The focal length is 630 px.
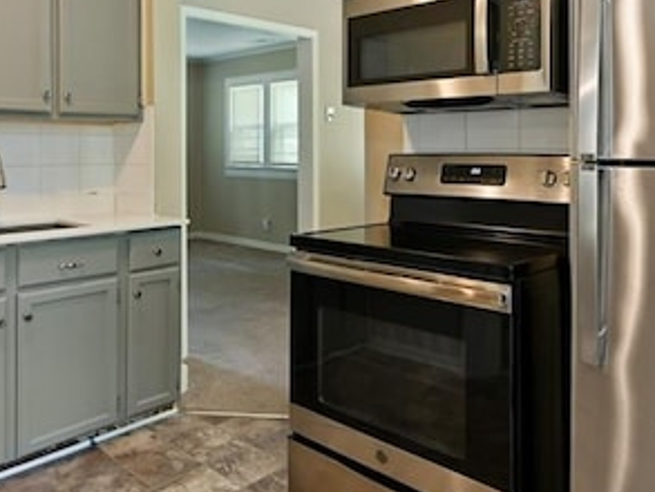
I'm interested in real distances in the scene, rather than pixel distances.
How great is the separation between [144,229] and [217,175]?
18.4ft

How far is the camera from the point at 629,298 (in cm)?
145

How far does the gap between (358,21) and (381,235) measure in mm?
767

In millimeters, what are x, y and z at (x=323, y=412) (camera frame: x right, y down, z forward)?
(-24, 514, 2101)

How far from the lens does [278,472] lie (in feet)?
8.35

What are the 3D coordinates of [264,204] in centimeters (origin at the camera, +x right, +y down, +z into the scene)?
(-78, -53, 770)

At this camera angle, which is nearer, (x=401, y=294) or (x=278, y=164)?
(x=401, y=294)

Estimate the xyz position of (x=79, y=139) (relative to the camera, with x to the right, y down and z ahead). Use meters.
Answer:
(-1.28, -0.55, 3.12)

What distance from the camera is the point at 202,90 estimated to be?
327 inches

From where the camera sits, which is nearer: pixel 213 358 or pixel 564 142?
pixel 564 142

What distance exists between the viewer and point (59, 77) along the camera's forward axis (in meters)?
2.70

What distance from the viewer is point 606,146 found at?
143 centimetres

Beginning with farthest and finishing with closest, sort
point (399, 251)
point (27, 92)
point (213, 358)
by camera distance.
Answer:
point (213, 358), point (27, 92), point (399, 251)

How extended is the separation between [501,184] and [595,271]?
665mm

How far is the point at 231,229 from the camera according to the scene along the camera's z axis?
818 cm

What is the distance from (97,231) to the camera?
256cm

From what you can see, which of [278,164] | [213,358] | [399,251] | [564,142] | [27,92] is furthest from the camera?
[278,164]

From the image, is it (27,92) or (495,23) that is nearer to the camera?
(495,23)

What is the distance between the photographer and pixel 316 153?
17.2ft

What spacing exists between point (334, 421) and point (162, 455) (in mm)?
942

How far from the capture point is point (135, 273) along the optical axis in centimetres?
276

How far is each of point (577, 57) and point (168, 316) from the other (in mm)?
2104

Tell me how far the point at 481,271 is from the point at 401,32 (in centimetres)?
91
